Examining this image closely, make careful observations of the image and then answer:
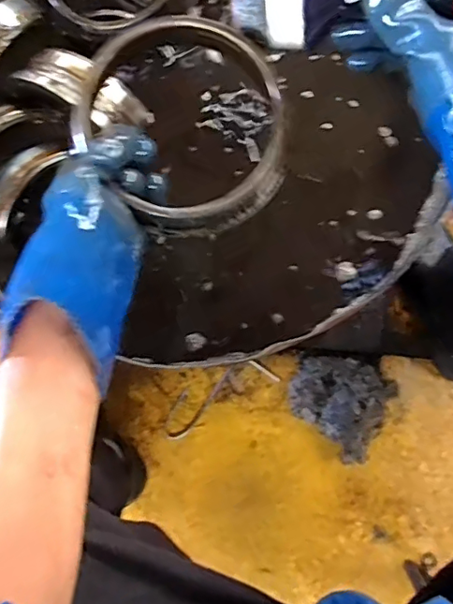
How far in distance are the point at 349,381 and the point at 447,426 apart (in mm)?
170

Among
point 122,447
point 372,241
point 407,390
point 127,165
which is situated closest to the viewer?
point 127,165

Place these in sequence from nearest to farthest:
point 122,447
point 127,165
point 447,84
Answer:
point 447,84 < point 127,165 < point 122,447

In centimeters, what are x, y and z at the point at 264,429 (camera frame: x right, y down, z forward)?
(5.9, 20.0, 88.4)

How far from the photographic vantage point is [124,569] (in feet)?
1.38

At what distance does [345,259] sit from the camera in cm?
54.5

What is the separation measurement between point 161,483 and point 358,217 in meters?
0.54

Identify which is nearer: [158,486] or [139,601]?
[139,601]

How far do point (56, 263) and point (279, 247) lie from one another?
280mm

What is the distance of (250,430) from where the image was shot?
88.7cm

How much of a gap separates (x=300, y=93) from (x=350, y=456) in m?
0.53

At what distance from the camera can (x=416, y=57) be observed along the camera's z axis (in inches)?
12.95

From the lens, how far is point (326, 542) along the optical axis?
864 millimetres

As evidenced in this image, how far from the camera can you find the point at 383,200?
55.4cm

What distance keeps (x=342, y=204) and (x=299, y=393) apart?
0.38 m

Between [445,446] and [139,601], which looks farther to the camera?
[445,446]

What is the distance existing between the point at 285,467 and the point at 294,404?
100 millimetres

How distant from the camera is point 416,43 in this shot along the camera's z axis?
32.6cm

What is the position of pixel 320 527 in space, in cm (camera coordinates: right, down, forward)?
(14.1, 34.0, 86.7)

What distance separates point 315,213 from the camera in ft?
1.82

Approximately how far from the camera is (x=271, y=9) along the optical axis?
0.40 m

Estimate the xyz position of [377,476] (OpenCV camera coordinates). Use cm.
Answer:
(23.1, 26.5, 87.5)

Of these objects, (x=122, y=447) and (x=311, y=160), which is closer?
(x=311, y=160)
